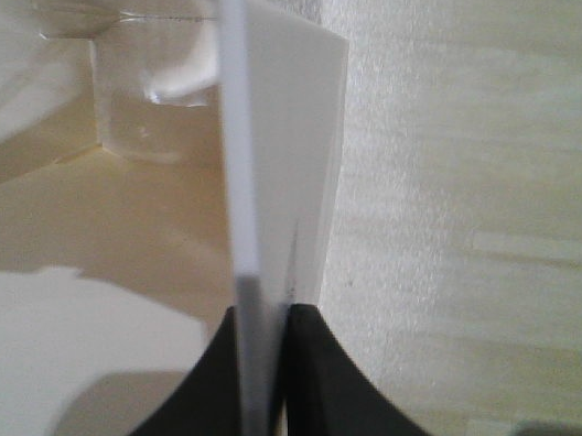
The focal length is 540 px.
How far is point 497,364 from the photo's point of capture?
2.640 ft

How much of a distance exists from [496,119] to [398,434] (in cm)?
61.3

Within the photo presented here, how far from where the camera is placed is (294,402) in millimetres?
97

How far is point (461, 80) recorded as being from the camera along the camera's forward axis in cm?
62.8

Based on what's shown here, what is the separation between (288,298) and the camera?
13.2cm

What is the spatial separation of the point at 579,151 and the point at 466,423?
414 millimetres

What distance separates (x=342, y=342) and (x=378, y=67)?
0.389 metres

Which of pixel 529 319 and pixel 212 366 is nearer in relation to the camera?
pixel 212 366

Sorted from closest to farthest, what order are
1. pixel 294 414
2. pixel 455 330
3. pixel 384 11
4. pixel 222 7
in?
pixel 222 7, pixel 294 414, pixel 384 11, pixel 455 330

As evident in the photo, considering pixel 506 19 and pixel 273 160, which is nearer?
pixel 273 160

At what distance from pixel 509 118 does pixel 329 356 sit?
1.954 feet

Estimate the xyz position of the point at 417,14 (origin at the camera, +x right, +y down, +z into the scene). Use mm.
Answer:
(133, -214, 579)

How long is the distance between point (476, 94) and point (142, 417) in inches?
20.23

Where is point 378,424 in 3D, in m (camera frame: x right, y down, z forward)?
(0.012, 0.027, 0.074)

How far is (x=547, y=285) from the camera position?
786 millimetres

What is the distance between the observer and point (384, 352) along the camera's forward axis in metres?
0.823

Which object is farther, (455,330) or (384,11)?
(455,330)

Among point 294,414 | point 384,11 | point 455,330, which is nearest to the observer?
point 294,414

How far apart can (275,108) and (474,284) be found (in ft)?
2.450

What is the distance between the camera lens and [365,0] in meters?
0.617

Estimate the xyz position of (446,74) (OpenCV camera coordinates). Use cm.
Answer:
(17.6, -16.3, 62.5)

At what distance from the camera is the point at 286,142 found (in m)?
0.111

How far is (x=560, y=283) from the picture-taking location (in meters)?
0.785
